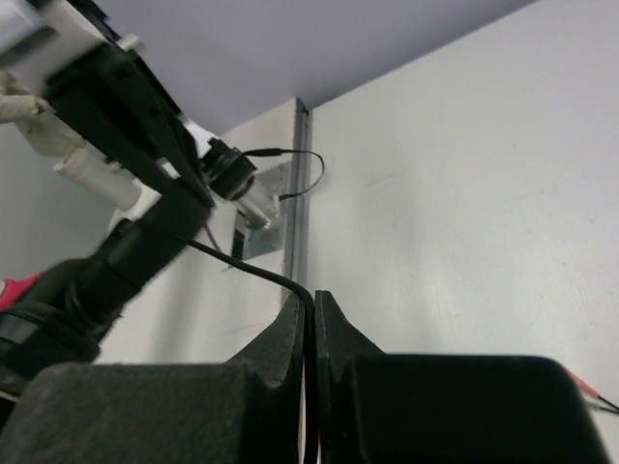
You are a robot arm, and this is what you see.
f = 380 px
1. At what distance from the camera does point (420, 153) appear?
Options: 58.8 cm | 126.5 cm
58.8 cm
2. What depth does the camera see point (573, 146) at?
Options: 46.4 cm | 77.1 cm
46.4 cm
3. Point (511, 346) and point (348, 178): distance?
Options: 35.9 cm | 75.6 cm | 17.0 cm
35.9 cm
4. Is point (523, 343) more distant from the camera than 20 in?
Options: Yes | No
No
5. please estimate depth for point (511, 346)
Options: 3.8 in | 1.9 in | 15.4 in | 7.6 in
15.4 in
